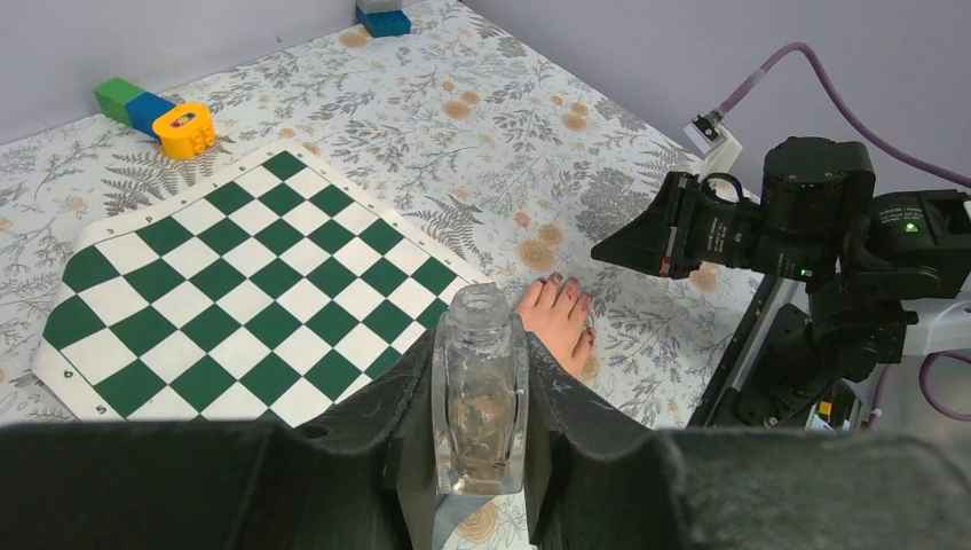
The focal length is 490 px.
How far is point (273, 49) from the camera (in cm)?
68.7
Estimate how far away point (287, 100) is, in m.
0.631
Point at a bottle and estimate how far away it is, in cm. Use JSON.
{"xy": [480, 358], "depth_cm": 10.3}
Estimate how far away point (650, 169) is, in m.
0.728
